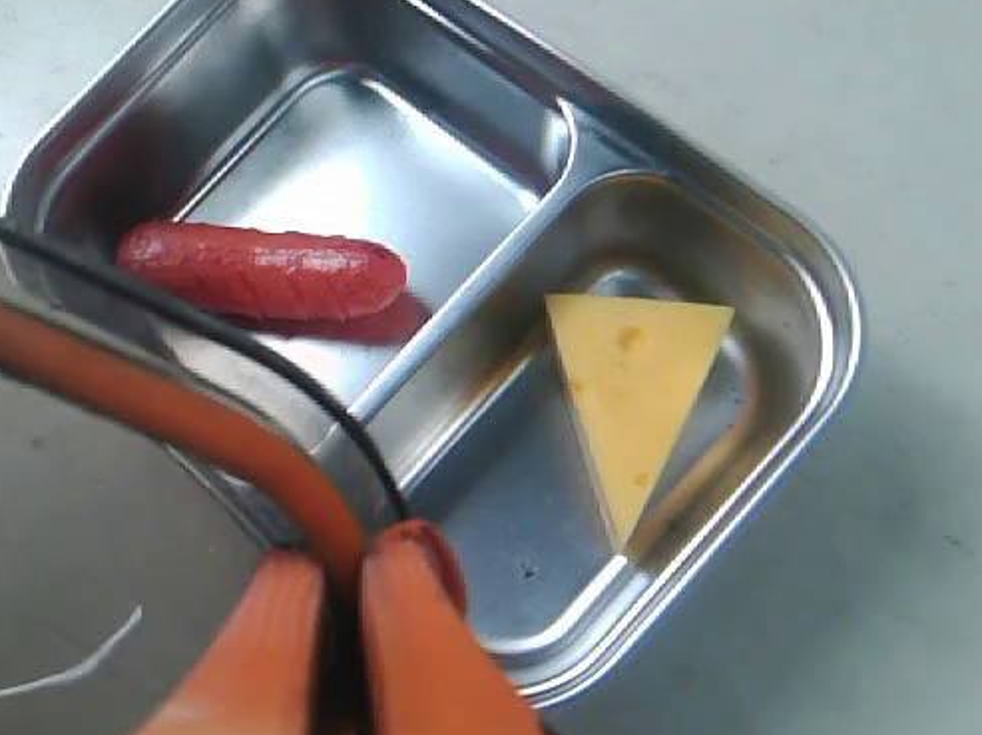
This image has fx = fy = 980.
[INFO] the red sausage near (261, 275) real width: 2.8 centimeters
[INFO] the steel lunch box near (793, 263) distance from the yellow cheese near (630, 383): 5.1 centimeters
[INFO] far object the yellow cheese near (630, 383) vs the red sausage near (261, 275): the red sausage
[INFO] the red sausage near (261, 275) major axis length: 9.4 centimeters
